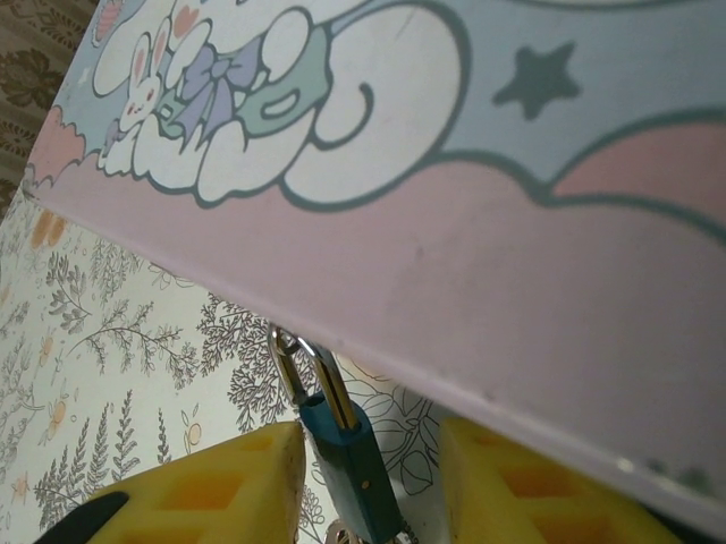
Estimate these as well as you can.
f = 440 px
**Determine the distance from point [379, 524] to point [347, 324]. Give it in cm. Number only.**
7.1

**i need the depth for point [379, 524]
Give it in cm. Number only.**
8.7

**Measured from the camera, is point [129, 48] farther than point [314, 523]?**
No.

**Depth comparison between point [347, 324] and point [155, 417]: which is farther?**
point [155, 417]

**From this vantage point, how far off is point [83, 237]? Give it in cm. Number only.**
29.1

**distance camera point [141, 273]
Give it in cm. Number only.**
22.3

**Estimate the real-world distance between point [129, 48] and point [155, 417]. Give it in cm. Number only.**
14.1

